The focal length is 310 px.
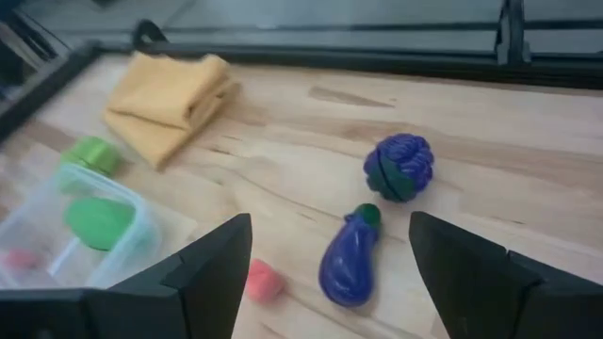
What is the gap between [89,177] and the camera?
30.7 centimetres

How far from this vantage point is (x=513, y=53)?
258 mm

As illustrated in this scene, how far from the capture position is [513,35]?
10.22 inches

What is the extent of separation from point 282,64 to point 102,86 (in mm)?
377

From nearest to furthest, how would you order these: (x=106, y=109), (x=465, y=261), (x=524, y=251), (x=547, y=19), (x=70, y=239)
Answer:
1. (x=465, y=261)
2. (x=524, y=251)
3. (x=547, y=19)
4. (x=70, y=239)
5. (x=106, y=109)

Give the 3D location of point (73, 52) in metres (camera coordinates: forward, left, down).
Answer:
(0.658, 0.499, -0.261)

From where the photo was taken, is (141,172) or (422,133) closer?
(422,133)

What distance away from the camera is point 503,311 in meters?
0.063

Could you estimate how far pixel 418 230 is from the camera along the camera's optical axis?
0.099 m

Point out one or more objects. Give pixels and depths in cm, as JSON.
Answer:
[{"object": "purple eggplant", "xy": [349, 260], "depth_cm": 19.6}]

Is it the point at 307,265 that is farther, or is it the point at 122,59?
the point at 122,59

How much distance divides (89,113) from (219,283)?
563mm

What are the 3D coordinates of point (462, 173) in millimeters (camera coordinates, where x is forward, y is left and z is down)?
(237, -124, 1)

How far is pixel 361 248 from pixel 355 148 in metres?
0.112

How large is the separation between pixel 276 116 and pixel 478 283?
30.1 centimetres

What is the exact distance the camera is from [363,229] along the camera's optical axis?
20.8cm

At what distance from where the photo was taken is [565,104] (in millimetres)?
242

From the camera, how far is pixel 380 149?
0.219m
